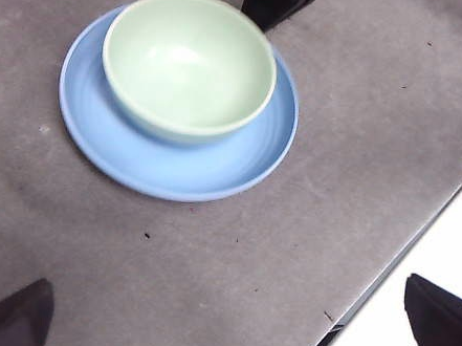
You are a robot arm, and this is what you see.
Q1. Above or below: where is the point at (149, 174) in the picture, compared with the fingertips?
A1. The point at (149, 174) appears above the fingertips in the picture.

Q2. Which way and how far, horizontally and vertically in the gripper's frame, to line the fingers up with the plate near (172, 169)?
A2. To center the plate near (172, 169) on the tool axis, the gripper moves 5.1 cm left and 6.5 cm down.

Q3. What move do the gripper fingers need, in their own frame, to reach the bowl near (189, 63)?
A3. About 4.1 cm left, 1.3 cm up and 35.3 cm forward.

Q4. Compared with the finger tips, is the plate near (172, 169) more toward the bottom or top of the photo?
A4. The plate near (172, 169) is closer to the top edge than the finger tips.

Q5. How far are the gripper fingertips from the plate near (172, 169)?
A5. About 28.7 cm from the plate near (172, 169).

